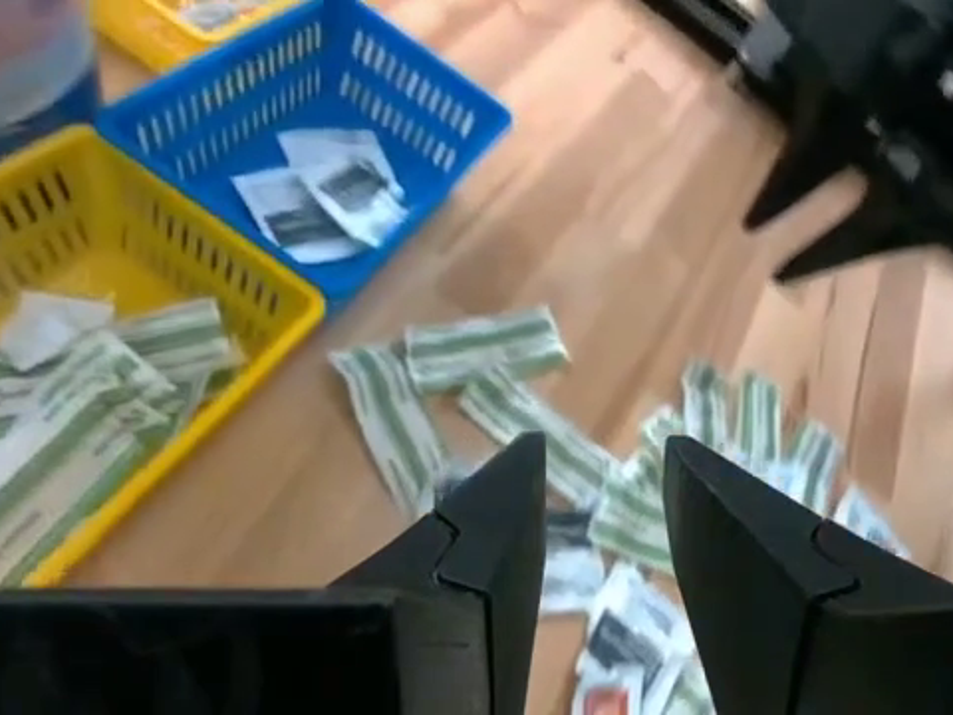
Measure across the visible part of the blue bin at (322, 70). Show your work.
True span: about 11.4 cm
Opposite edges: (213, 52), (428, 216)
Span in pixels = sqrt((428 - 213)^2 + (216 - 52)^2) = 270 px
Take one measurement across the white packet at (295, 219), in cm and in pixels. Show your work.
True span: about 5.9 cm
Opposite edges: (251, 174), (334, 259)
Span in pixels = sqrt((334 - 251)^2 + (259 - 174)^2) = 119 px
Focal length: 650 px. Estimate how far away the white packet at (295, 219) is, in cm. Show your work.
Depth = focal length * true span / span in pixels = 650 * 5.9 / 119 = 32.2 cm
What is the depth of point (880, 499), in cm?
39.6
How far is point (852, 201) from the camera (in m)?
0.540
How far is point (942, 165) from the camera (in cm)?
24.3
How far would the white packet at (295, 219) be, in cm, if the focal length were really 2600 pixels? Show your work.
Depth = focal length * true span / span in pixels = 2600 * 5.9 / 119 = 128.9 cm
